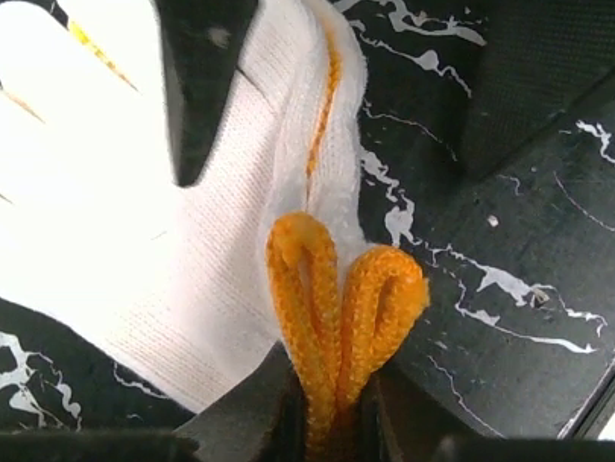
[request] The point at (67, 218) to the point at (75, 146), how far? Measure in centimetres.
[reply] 2.6
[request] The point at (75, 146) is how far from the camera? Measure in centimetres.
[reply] 21.8
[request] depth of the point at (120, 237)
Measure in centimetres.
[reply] 20.4
